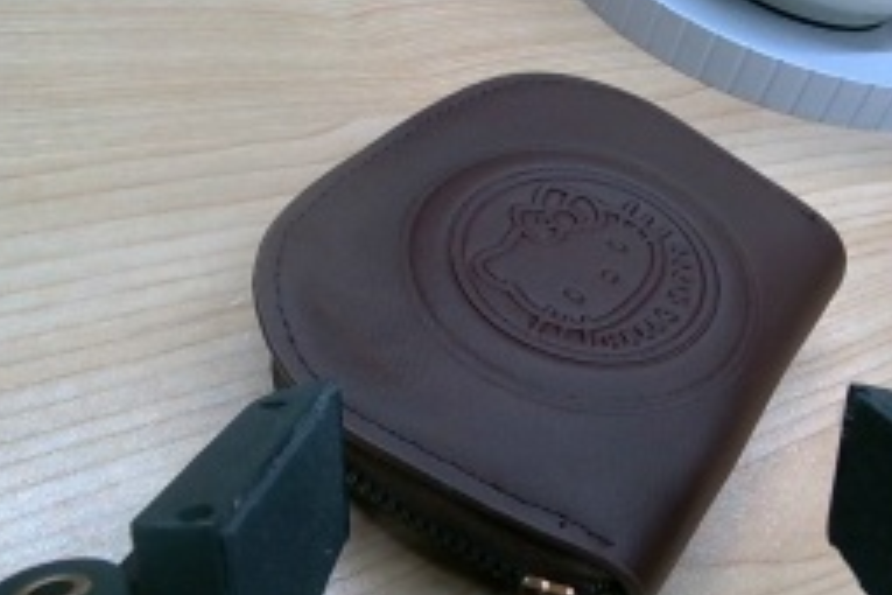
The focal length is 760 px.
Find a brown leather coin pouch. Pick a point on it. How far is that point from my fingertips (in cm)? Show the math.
Where the fingertips would meet: at (582, 439), depth ≈ 11.4 cm
Brown leather coin pouch: at (550, 285), depth ≈ 13.2 cm
Ahead = object depth - fingertip depth = 13.2 - 11.4 = 1.8 cm
Right of the fingertips ≈ -0.4 cm
Down from the fingertips ≈ -2.6 cm
Distance = √(ahead² + right² + down²) = √(1.8² + (-0.4)² + (-2.6)²) = 3.2 cm
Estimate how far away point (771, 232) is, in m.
0.15
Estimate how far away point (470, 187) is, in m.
0.14
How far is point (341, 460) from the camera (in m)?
0.10
